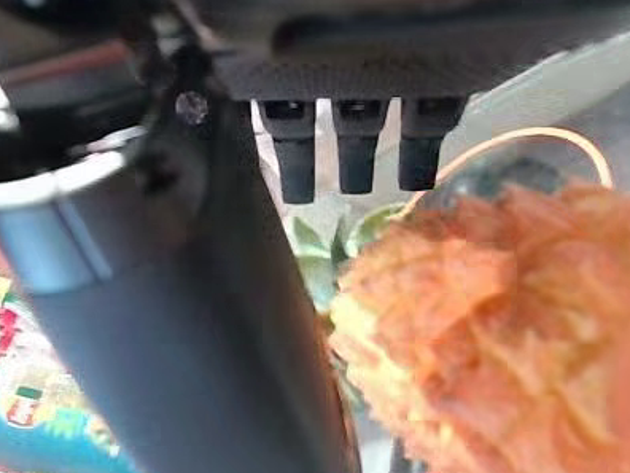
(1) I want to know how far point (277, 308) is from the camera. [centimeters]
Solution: About 7.5 cm
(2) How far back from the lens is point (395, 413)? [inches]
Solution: About 4.5 in
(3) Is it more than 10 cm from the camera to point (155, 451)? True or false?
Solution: False
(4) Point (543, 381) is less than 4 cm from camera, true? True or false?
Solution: False
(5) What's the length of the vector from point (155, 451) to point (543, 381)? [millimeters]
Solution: About 79 mm
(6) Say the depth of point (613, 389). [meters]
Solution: About 0.102 m
